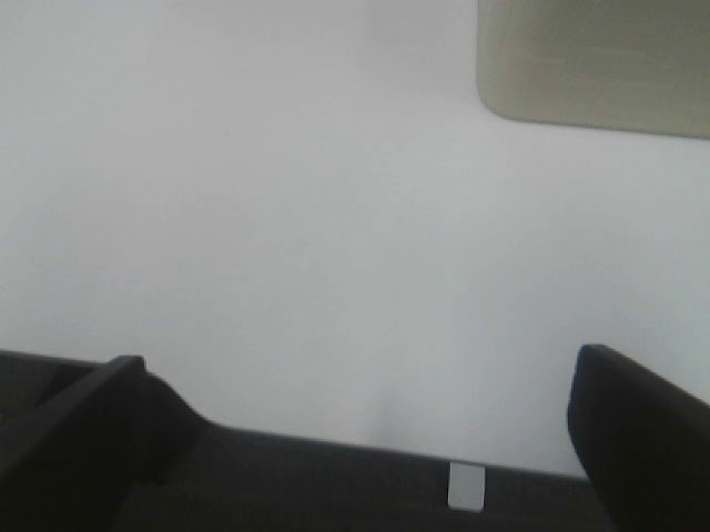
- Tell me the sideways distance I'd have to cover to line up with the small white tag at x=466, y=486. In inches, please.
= right by 2.4
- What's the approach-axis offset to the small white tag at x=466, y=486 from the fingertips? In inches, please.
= 5.1
